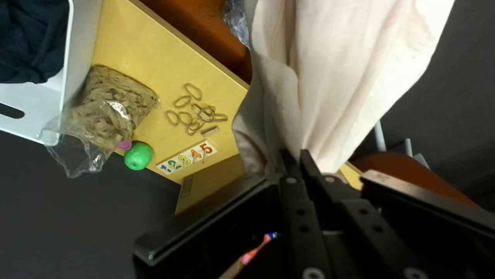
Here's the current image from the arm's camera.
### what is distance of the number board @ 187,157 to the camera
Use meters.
0.883 meters.

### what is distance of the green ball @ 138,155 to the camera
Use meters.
0.807 meters.

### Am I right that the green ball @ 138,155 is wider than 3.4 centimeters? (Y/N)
Y.

